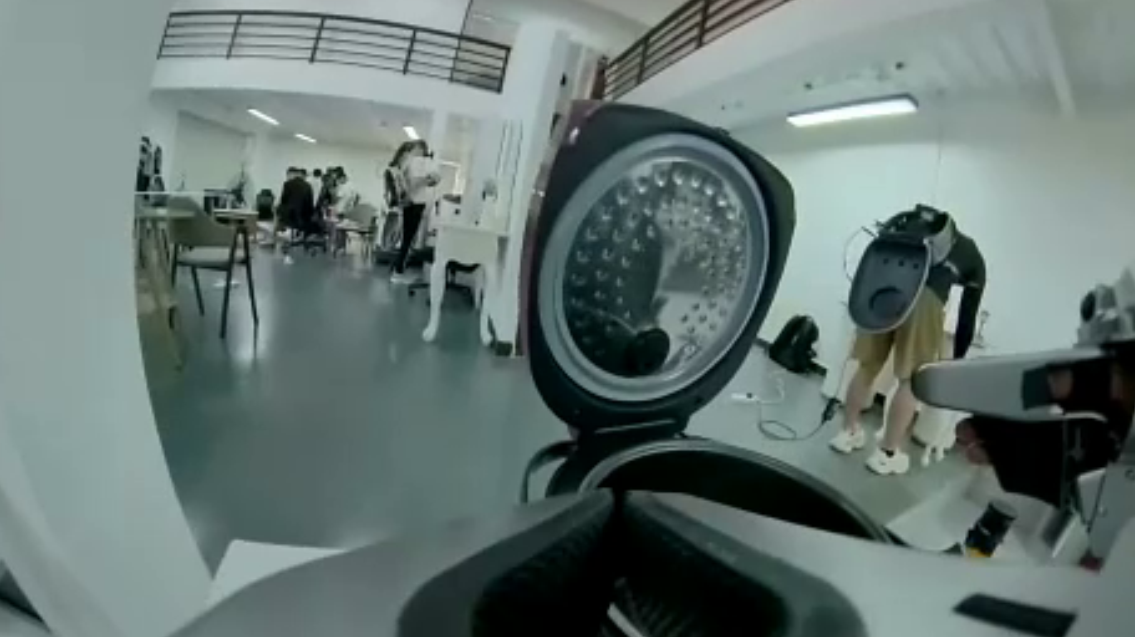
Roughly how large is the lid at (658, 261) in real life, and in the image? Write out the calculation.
True span ≈ 26.0 cm
Edge pixels: (626, 424), (687, 119)
Apparent span = √((687 − 626)² + (424 − 119)²) = 311 px
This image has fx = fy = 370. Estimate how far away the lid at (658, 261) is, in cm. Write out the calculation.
Depth = focal length × true span ÷ apparent span = 370 × 26.0 ÷ 311 = 30.9 cm
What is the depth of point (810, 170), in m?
3.315
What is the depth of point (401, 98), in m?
4.442
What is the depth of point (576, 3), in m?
4.937
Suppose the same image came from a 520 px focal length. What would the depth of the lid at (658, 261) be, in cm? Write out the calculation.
Depth = focal length × true span ÷ apparent span = 520 × 26.0 ÷ 311 = 43.5 cm
